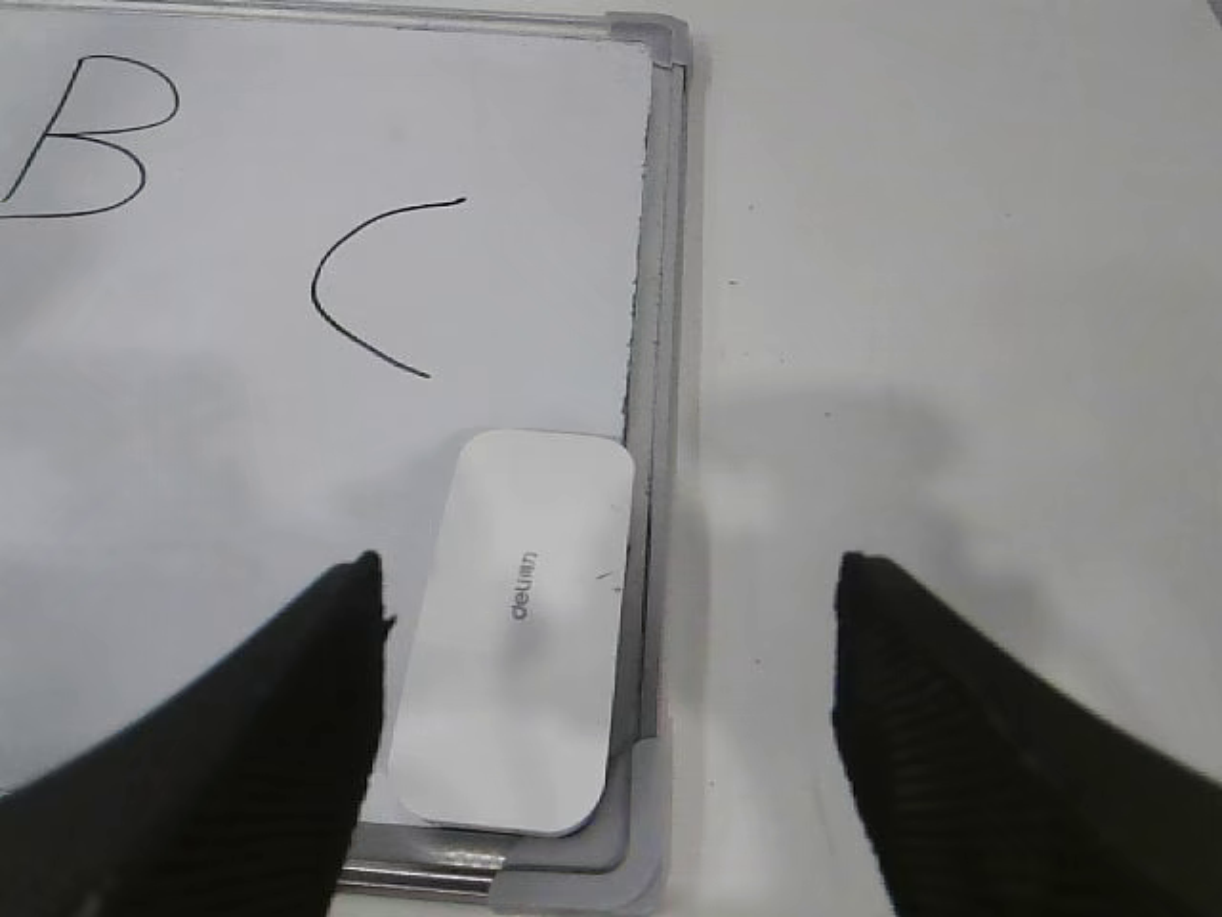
width of the white eraser @ (516, 627): 2.5 in
the white eraser @ (516, 627) length: 5.4 in
